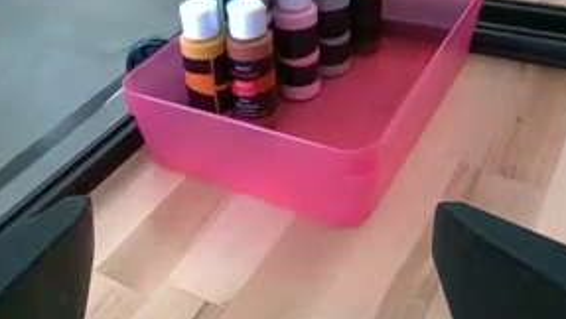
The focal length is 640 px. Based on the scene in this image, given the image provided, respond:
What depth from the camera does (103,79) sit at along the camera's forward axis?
218.1 cm

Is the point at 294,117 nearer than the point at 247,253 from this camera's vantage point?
No

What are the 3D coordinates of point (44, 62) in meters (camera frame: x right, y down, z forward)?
(-0.904, -0.367, 2.311)

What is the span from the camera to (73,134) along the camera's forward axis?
1.94 m

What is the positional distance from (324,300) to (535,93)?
0.839 ft

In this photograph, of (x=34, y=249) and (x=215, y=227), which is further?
(x=215, y=227)

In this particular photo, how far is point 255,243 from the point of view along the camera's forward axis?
1.311 ft

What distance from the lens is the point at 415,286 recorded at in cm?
37.0

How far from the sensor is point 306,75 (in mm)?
502

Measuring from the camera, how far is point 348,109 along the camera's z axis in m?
0.50

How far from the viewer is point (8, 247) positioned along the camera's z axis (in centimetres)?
8.2

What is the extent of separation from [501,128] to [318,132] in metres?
0.13

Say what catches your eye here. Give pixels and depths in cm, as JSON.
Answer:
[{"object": "small white-capped paint bottles", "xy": [296, 36], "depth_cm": 48.1}, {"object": "flat pink tray", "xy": [359, 156], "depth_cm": 36.0}]

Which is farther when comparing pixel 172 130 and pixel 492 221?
pixel 172 130

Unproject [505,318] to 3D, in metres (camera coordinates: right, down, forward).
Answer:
(0.029, 0.021, 0.091)

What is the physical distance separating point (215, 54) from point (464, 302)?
1.218 feet

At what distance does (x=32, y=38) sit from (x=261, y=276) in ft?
7.86

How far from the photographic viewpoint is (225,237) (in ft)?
1.33
